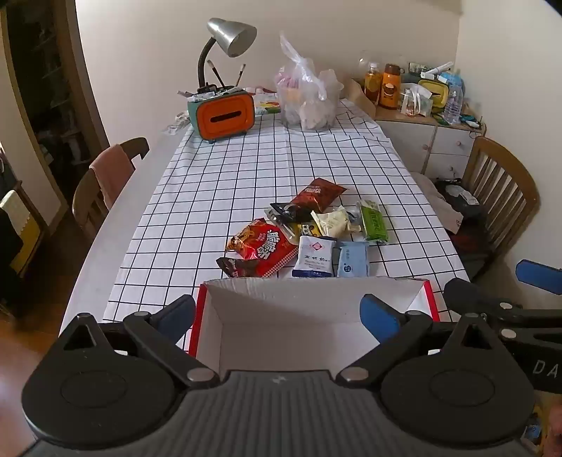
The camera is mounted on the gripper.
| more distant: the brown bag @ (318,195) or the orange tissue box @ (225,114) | The orange tissue box |
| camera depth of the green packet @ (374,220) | 0.483 m |
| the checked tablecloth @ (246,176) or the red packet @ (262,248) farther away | The checked tablecloth |
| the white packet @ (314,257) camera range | 0.427 m |
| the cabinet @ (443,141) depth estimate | 0.910 m |
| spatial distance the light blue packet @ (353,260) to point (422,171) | 0.854 m |
